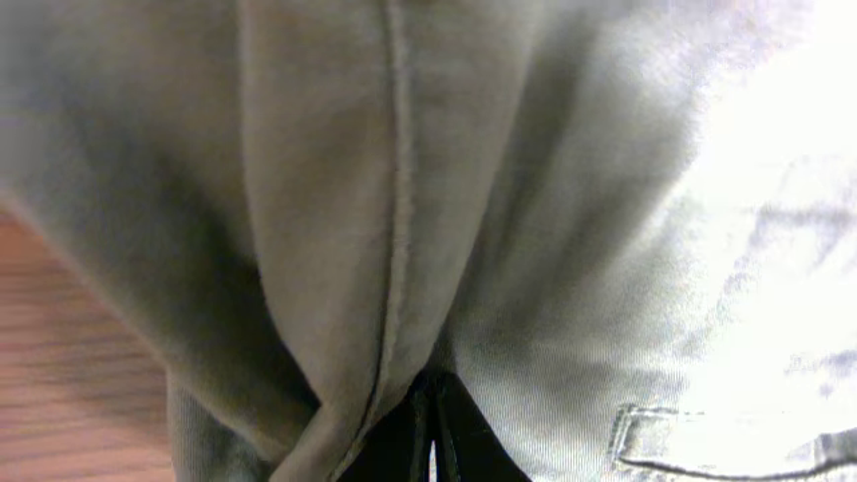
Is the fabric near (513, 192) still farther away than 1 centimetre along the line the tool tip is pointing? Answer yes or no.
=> yes
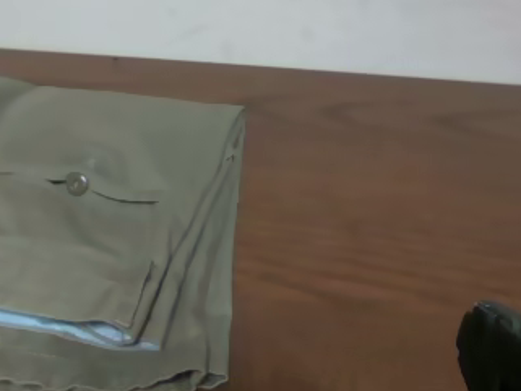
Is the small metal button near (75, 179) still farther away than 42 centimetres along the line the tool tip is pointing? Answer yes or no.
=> no
